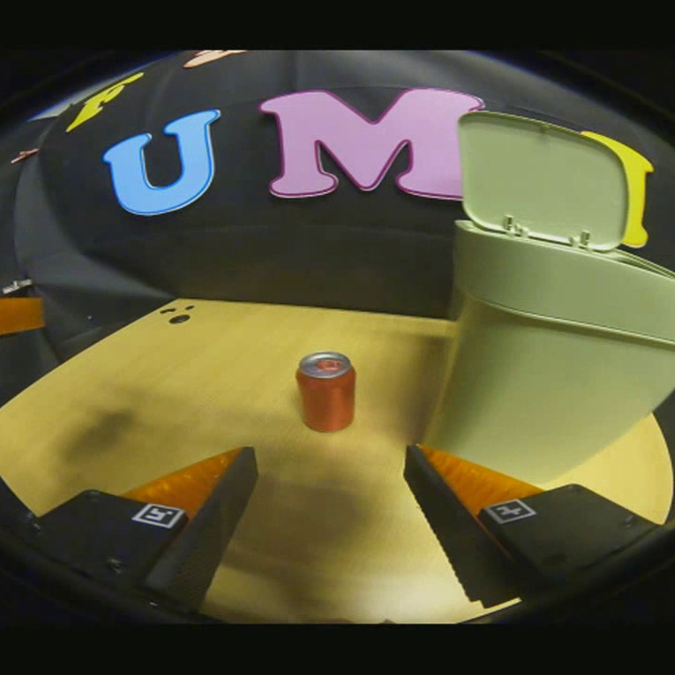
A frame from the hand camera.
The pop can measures 0.06 m across.
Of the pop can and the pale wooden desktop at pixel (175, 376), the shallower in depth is the pop can.
